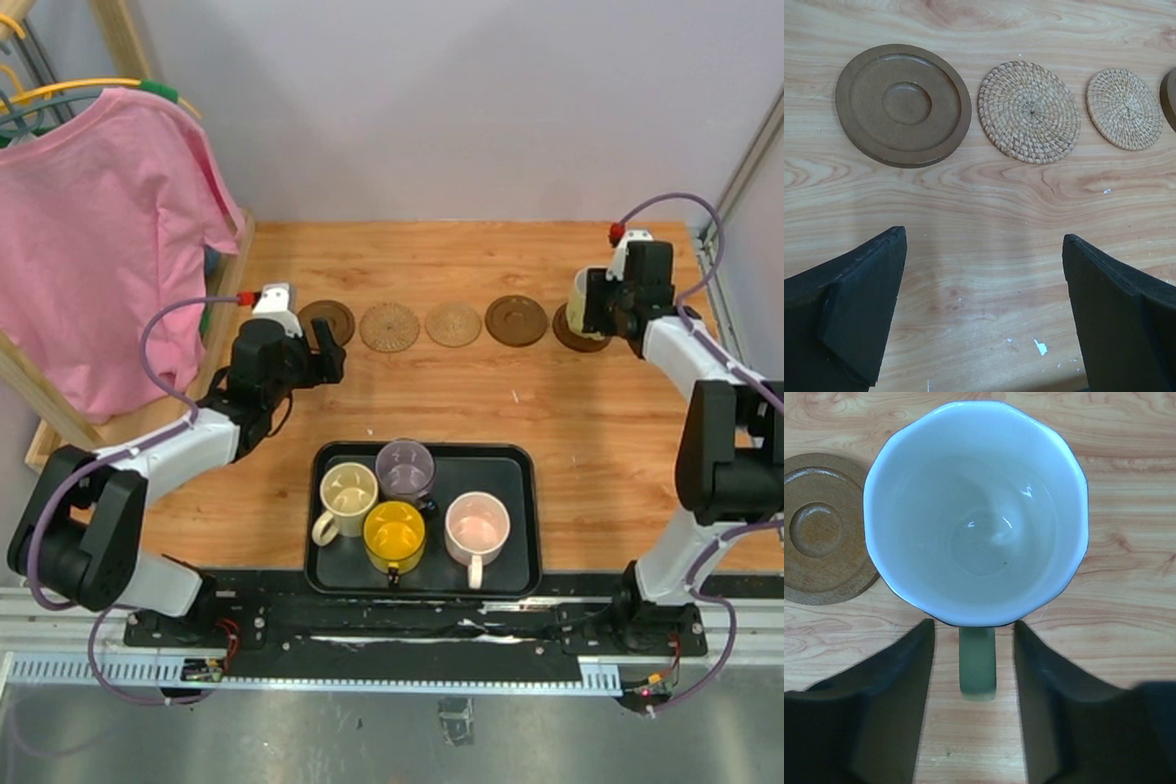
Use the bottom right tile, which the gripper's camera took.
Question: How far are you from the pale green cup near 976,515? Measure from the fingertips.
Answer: Around 53 millimeters, I'd say.

